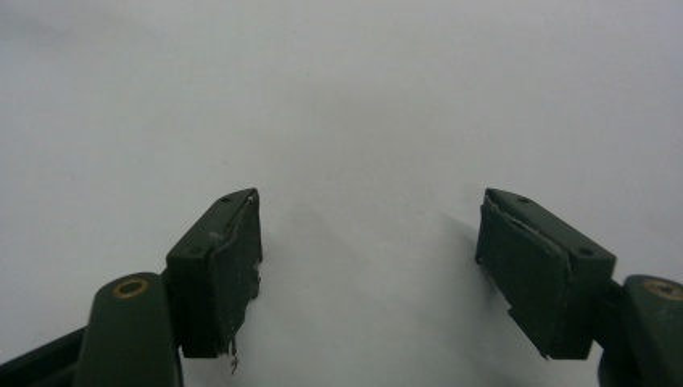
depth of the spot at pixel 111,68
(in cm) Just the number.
14.6
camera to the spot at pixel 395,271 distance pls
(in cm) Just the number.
10.5
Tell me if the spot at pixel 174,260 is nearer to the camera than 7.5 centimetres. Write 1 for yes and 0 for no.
1
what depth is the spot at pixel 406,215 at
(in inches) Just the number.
4.5
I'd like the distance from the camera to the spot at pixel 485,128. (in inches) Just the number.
5.2
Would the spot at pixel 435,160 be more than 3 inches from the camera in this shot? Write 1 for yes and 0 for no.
1
